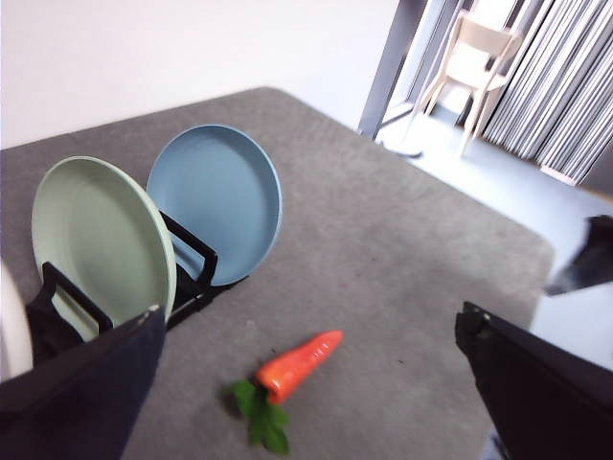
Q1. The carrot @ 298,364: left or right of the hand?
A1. left

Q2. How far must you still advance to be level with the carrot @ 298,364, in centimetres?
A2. 28.9 cm

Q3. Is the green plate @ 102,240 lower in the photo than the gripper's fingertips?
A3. no

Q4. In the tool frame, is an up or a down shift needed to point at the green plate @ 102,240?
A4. down

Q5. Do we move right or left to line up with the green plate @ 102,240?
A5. left

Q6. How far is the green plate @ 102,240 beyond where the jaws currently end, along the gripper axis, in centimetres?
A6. 32.4 cm

